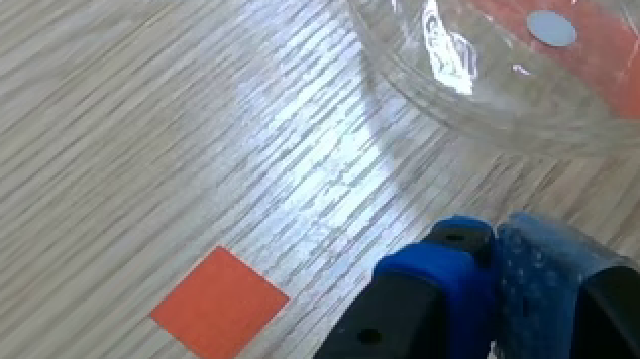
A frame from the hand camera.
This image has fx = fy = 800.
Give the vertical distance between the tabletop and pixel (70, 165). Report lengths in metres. 0.000 m
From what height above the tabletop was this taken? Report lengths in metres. 0.150 m
